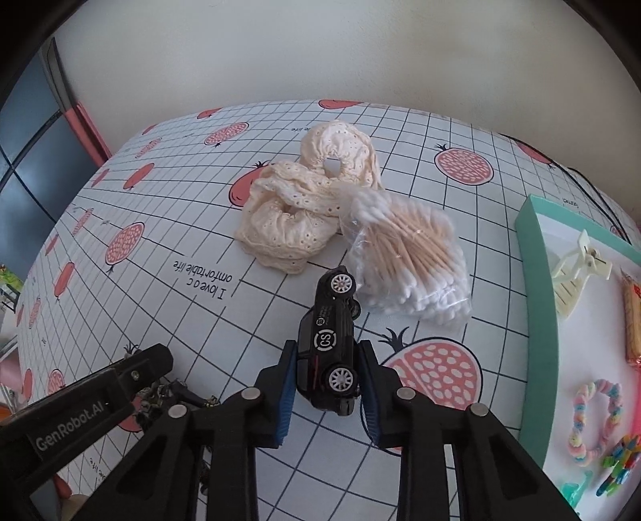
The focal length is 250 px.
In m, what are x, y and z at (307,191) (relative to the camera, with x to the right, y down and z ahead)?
(-0.011, -0.057, 0.148)

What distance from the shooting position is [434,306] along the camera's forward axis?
121 mm

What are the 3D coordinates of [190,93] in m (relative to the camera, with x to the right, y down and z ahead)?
(-0.350, -0.491, 0.429)

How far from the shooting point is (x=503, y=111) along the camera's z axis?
0.772ft

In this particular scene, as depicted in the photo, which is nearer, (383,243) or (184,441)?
(184,441)

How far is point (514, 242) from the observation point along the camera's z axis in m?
0.15

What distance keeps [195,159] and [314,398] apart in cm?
32.8

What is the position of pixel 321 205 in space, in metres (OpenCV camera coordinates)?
(-0.002, -0.048, 0.149)

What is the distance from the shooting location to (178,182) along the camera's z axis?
24.9 centimetres

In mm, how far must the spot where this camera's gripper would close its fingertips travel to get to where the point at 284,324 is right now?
31

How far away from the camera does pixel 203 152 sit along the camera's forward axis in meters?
0.28

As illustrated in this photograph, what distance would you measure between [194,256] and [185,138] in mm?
315

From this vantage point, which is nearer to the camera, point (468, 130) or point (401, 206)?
point (401, 206)

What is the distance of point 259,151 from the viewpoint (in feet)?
0.81

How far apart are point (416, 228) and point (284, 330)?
94 millimetres

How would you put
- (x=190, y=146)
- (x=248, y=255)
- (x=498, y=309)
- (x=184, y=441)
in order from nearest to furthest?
(x=184, y=441) < (x=498, y=309) < (x=248, y=255) < (x=190, y=146)

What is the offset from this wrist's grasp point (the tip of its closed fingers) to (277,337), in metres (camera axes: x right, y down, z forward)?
(-0.029, -0.005, 0.011)

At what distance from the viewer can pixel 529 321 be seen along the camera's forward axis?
118mm

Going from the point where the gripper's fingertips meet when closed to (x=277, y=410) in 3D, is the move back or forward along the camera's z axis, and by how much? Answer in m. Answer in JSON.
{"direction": "back", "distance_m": 0.059}

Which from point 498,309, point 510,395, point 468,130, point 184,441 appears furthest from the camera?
point 468,130

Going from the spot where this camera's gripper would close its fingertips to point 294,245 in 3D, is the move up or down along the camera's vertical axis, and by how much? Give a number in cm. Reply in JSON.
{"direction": "up", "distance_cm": 5.9}

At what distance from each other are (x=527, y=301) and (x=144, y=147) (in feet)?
2.26

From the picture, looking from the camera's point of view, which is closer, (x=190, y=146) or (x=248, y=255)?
(x=248, y=255)

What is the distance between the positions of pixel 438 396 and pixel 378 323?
0.05 m

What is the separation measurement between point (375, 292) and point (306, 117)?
0.28m

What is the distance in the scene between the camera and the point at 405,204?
0.435ft

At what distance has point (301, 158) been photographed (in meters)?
0.17
